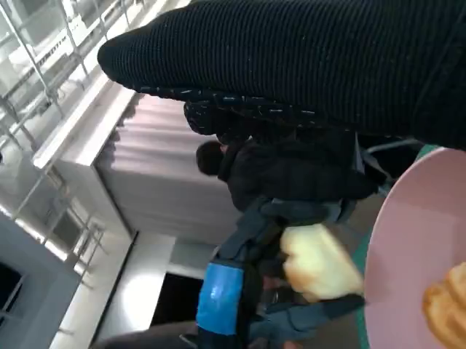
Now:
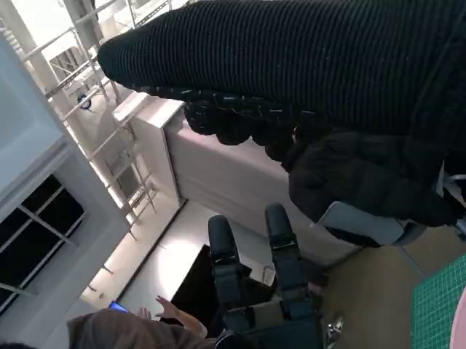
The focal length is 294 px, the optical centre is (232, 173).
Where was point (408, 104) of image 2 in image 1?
on the gripper
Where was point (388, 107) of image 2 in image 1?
on the gripper
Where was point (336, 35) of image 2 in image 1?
on the gripper
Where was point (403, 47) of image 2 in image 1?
on the gripper
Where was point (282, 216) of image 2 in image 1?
moved
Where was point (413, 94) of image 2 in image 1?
on the gripper
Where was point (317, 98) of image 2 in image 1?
on the gripper
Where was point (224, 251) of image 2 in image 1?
moved
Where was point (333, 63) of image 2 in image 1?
on the gripper
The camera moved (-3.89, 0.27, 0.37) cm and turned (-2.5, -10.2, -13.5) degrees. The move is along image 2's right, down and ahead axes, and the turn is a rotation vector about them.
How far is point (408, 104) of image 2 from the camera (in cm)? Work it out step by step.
In image 1: it moves with the camera, so can't triangulate
Depth by eye ≈ 4.9 cm
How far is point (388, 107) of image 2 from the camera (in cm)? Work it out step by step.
In image 1: it moves with the camera, so can't triangulate
Depth by eye ≈ 5.1 cm
